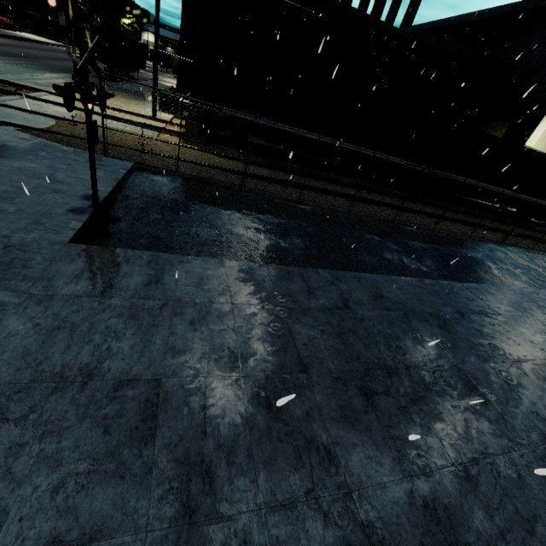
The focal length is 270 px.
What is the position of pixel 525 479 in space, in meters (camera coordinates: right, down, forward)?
(2.87, 2.36, 3.11)

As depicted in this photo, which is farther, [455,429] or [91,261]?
[91,261]

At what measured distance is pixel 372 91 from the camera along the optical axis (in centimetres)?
1295

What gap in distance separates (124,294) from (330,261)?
5.03m

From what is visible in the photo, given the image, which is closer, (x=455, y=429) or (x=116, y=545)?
(x=116, y=545)

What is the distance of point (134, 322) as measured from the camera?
345 cm

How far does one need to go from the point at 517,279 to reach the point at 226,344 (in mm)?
11795

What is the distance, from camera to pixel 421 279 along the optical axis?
22.4 feet

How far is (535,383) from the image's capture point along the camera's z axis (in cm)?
462

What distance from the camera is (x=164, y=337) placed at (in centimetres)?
338

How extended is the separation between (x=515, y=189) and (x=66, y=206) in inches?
933

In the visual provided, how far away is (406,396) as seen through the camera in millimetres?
3645

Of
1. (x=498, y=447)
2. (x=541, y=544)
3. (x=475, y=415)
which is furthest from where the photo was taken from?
(x=475, y=415)

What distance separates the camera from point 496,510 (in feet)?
9.02

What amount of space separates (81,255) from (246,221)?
4.10 metres

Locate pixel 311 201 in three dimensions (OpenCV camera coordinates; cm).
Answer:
(143, -262, 1005)

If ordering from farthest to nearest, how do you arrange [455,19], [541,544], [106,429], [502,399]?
1. [455,19]
2. [502,399]
3. [541,544]
4. [106,429]

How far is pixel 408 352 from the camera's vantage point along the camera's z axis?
173 inches

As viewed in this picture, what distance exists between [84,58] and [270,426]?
223 inches

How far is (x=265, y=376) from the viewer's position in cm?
331

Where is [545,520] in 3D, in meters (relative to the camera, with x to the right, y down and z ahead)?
(2.79, 2.54, 2.80)

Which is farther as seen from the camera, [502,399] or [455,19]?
[455,19]

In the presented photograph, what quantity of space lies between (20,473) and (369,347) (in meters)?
4.05
